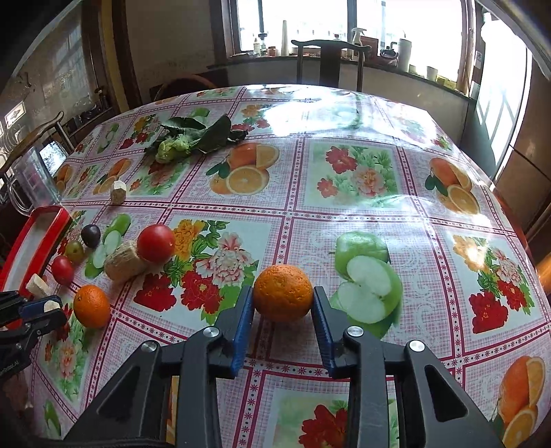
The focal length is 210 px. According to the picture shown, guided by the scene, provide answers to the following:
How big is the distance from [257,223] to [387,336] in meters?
0.131

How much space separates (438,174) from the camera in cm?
19.1

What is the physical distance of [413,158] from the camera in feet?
0.678

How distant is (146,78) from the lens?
3.756ft

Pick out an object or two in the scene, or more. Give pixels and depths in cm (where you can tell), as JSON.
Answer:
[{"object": "small orange", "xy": [282, 293], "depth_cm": 10.3}, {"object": "clear jug", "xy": [32, 179]}]

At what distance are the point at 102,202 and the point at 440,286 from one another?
0.393m

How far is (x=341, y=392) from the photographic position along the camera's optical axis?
9.1 cm

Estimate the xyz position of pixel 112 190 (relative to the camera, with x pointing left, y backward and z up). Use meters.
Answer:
(0.206, -0.195, 0.057)

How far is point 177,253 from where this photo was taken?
0.162 metres

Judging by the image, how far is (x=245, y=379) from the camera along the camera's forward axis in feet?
0.336

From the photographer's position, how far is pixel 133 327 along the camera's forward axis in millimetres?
120

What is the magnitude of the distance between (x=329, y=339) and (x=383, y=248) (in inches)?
3.92

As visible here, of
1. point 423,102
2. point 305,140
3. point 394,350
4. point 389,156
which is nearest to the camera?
point 394,350

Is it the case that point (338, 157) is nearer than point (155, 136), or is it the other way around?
point (338, 157)

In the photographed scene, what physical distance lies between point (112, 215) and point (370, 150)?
32.4 centimetres

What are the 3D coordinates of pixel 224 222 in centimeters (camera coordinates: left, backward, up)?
(4.9, -18.2, 1.3)

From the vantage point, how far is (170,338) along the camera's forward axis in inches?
4.62

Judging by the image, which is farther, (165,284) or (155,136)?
(155,136)
